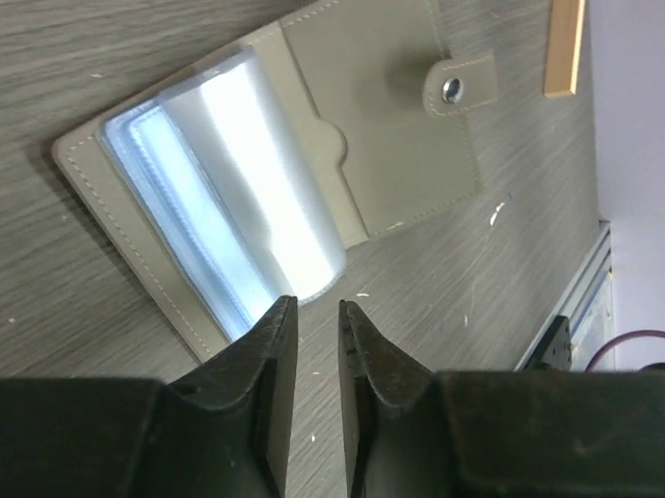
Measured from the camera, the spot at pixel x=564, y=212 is 48 cm away.
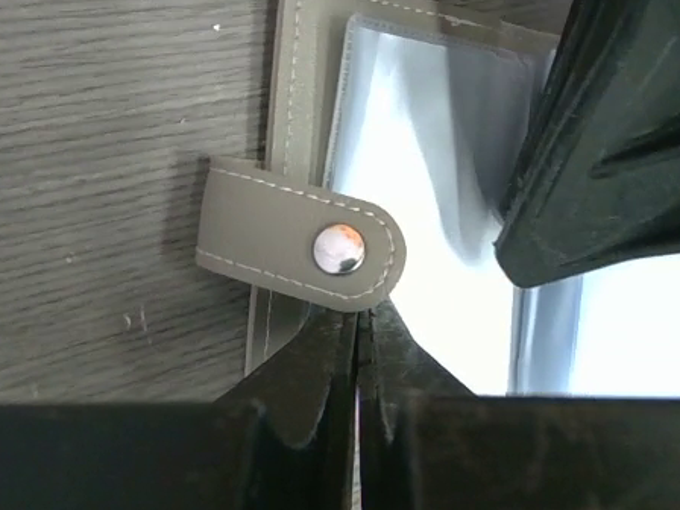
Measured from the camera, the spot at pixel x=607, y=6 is 11 cm away.
